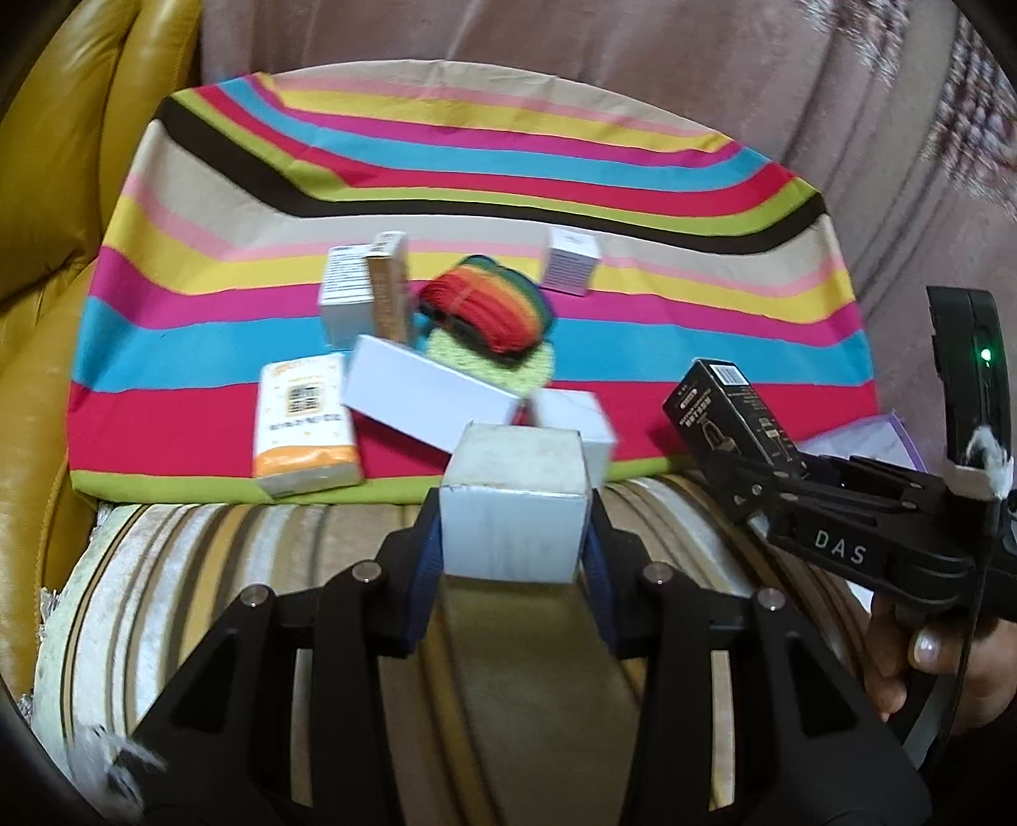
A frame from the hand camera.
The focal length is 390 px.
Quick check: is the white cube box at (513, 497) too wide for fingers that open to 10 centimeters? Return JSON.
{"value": false}
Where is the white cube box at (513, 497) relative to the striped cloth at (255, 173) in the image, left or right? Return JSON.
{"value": "right"}
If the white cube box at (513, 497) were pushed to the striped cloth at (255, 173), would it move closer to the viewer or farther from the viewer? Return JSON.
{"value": "farther"}
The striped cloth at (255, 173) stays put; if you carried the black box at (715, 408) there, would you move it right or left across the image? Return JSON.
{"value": "left"}
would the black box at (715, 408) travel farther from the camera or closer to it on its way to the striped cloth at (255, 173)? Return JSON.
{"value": "farther"}
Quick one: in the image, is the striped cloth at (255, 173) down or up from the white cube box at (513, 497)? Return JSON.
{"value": "up"}
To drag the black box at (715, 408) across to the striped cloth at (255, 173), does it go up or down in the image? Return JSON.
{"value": "up"}
